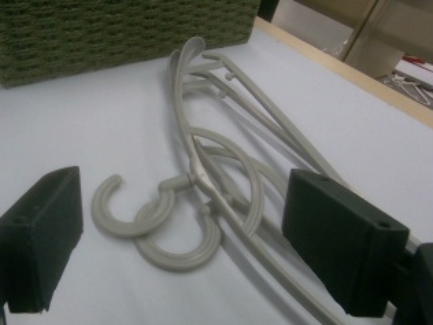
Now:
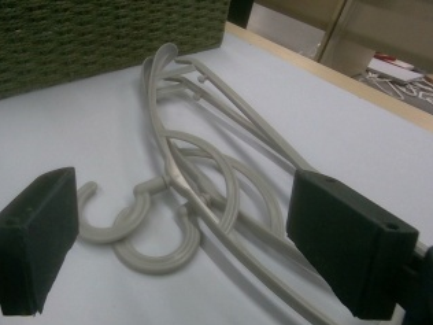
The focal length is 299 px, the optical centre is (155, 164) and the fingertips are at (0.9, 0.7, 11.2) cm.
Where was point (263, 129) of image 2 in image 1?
[290, 132]
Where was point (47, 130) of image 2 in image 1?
[72, 120]
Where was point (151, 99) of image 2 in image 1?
[177, 94]
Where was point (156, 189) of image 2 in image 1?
[181, 187]
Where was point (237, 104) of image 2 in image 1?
[264, 104]
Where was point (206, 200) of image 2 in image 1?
[228, 201]
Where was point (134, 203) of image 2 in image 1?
[159, 200]
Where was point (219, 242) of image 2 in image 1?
[240, 243]
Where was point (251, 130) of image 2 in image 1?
[277, 133]
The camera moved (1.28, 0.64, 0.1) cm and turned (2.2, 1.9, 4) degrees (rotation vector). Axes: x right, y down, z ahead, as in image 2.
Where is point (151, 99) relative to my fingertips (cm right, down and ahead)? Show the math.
Match in image 1: (177, 94)
Lens distortion: small, but there's too little parallax to triangulate reliably
Depth ≈ 32.0 cm
Right of the camera = (x − centre x) × depth / focal length = (151 − 155) × 32.0 / 299 = -0.4 cm
Down from the camera = (y − centre y) × depth / focal length = (99 − 164) × 32.0 / 299 = -7.0 cm
From the fingertips = (right, down, depth) − fingertips = (-0.4, -7.0, 32.0) − (0.9, 0.7, 11.2) = (-1.3, -7.7, 20.8) cm
Between the fingers? no
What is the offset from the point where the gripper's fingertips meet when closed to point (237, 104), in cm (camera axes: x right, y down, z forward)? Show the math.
Match in image 1: (264, 104)
Lens distortion: small, but there's too little parallax to triangulate reliably
Depth ≈ 34.6 cm
Right of the camera = (x − centre x) × depth / focal length = (237 − 155) × 34.6 / 299 = 9.5 cm
Down from the camera = (y − centre y) × depth / focal length = (104 − 164) × 34.6 / 299 = -6.9 cm
From the fingertips = (right, down, depth) − fingertips = (9.5, -6.9, 34.6) − (0.9, 0.7, 11.2) = (8.6, -7.6, 23.4) cm
Between the fingers? no
